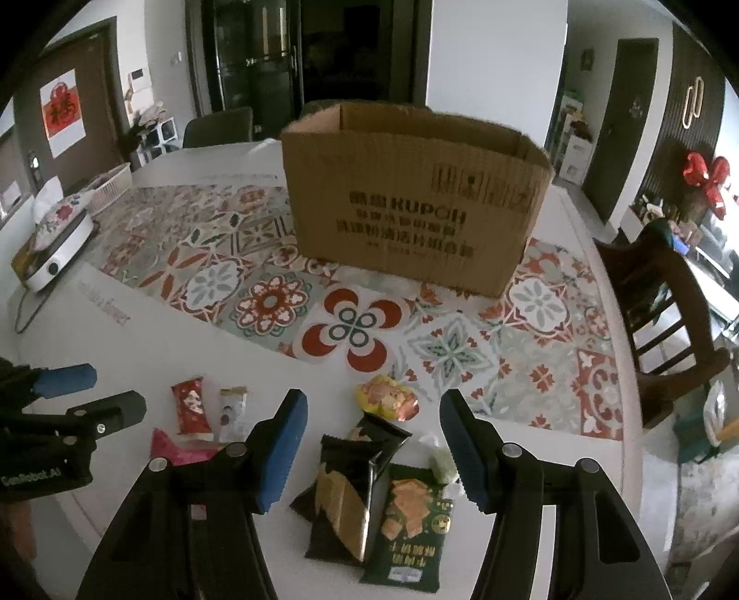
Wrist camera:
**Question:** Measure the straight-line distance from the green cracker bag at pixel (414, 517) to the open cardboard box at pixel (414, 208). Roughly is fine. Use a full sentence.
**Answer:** The vector from the green cracker bag at pixel (414, 517) to the open cardboard box at pixel (414, 208) has a length of 232 millimetres.

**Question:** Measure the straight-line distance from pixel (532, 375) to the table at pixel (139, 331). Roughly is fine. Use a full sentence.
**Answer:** The vector from pixel (532, 375) to the table at pixel (139, 331) has a length of 416 millimetres.

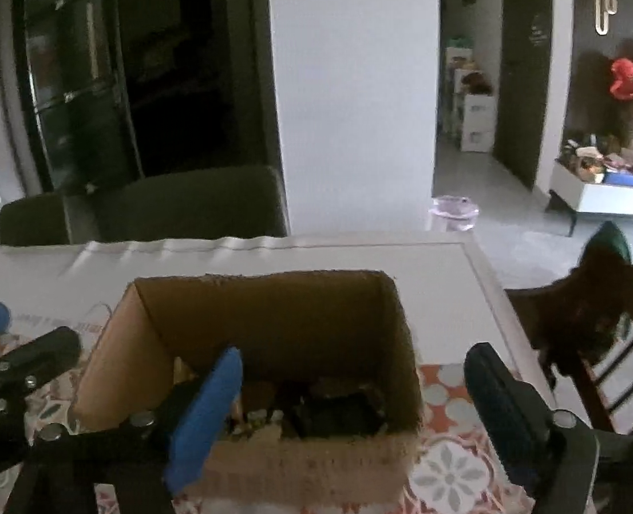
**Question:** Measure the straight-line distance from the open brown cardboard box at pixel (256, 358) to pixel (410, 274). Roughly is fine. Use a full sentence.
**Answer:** The vector from the open brown cardboard box at pixel (256, 358) to pixel (410, 274) has a length of 274 millimetres.

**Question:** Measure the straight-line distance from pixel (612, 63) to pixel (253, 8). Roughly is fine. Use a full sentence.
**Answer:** The vector from pixel (612, 63) to pixel (253, 8) has a length of 2191 millimetres.

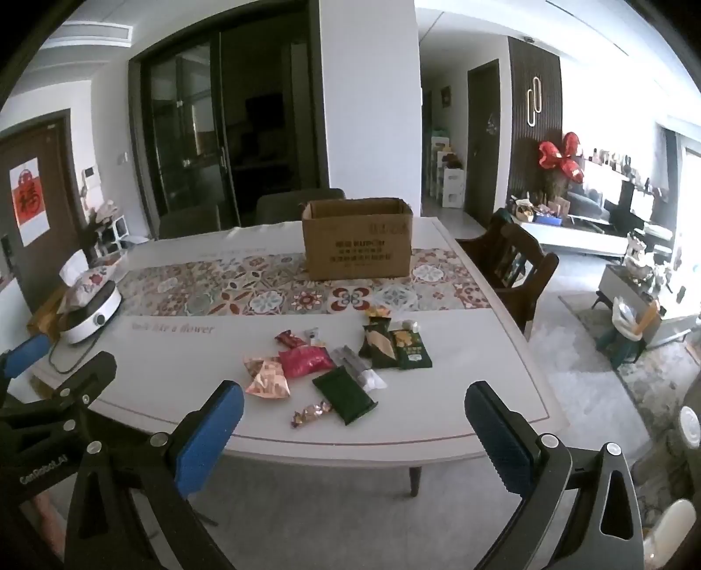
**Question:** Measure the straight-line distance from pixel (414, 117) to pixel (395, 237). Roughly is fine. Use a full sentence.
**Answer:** The vector from pixel (414, 117) to pixel (395, 237) has a length of 1303 millimetres.

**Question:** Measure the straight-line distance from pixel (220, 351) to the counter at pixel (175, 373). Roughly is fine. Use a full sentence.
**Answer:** The vector from pixel (220, 351) to the counter at pixel (175, 373) has a length of 98 millimetres.

